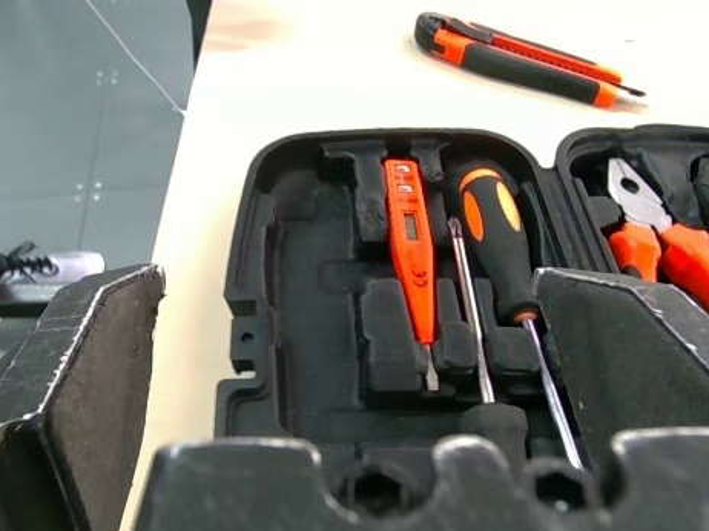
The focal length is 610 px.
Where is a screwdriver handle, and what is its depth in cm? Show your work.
Pixel: (487, 204)
Edges: (472, 249), (526, 236)
Size in pixels = sqrt((526 - 472)^2 + (249 - 236)^2) = 56 px
Physical size: about 2.3 cm
Depth = focal length * physical size / size in pixels = 610 * 2.3 / 56 = 25.1 cm
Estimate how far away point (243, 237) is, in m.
0.261
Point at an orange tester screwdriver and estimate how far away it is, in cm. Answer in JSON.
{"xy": [412, 243], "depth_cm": 26.4}
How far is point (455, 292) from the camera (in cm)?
25.7
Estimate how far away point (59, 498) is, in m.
0.063
